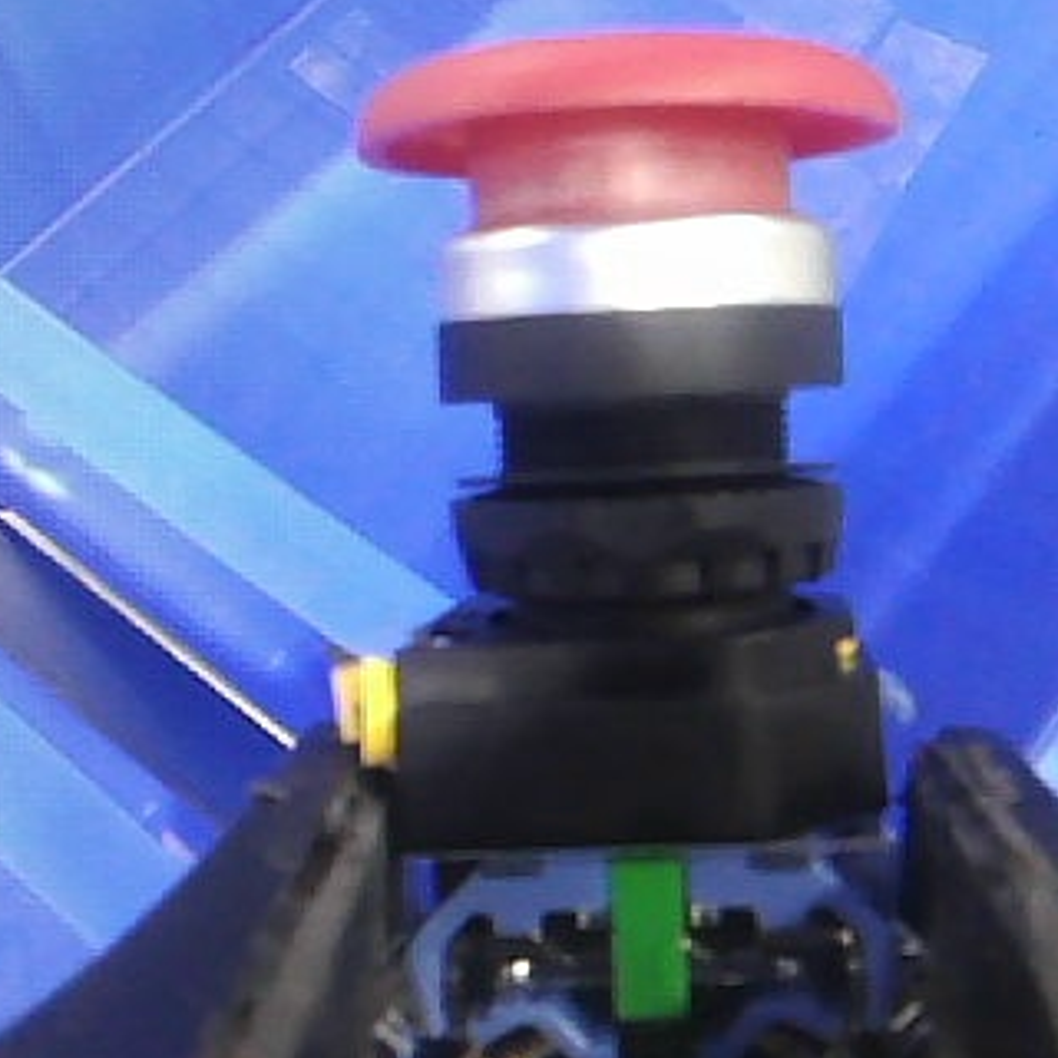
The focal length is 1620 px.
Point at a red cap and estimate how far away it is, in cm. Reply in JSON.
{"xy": [679, 120], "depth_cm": 10.7}
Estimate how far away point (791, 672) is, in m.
0.107
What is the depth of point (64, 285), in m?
0.445
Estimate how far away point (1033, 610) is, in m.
0.416
